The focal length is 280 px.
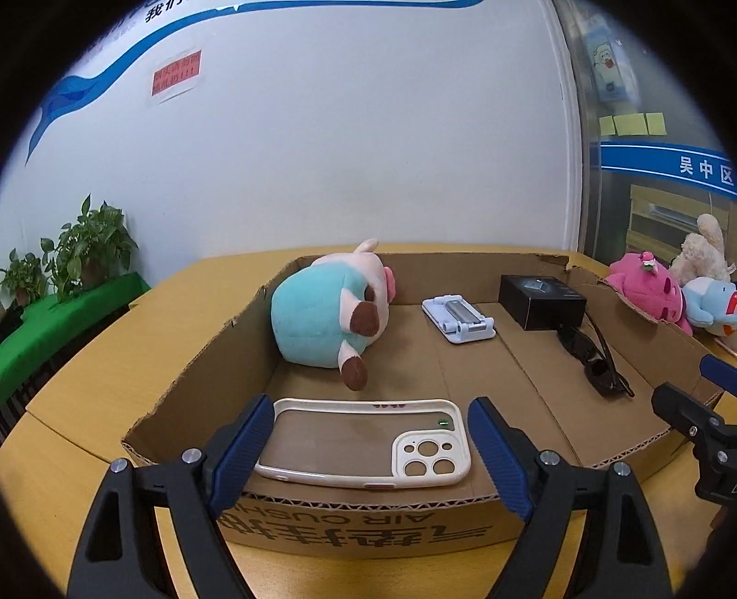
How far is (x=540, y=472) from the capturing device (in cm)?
6.2

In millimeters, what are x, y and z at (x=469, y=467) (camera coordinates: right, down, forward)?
(64, 97, 159)

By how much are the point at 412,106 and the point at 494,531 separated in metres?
0.911

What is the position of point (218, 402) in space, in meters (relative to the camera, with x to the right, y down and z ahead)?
(-0.105, 0.058, 0.170)

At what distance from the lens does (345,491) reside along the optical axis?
15.4cm

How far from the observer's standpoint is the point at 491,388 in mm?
237

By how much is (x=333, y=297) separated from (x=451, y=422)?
13.3 centimetres

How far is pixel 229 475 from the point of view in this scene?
2.60 inches

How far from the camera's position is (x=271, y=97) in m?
0.623

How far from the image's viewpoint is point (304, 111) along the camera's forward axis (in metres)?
0.653

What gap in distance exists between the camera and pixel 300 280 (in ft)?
0.774

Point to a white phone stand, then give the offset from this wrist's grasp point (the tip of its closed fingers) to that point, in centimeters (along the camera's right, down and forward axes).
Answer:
(459,318), offset (10.5, -3.5, 19.3)

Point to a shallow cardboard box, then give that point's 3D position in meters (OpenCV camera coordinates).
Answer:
[194,369], at (-0.108, 0.031, 0.148)

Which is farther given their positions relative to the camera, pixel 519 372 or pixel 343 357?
pixel 519 372

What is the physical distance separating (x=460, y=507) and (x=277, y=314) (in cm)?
20.2

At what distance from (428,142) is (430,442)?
80.5 centimetres

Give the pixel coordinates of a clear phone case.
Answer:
[364, 443]

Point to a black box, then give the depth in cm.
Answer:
(541, 302), 30.3 cm

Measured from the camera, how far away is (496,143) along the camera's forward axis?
0.694 meters

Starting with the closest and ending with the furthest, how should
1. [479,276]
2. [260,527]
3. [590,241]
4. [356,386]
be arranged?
1. [260,527]
2. [356,386]
3. [479,276]
4. [590,241]

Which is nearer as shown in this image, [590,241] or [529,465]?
[529,465]
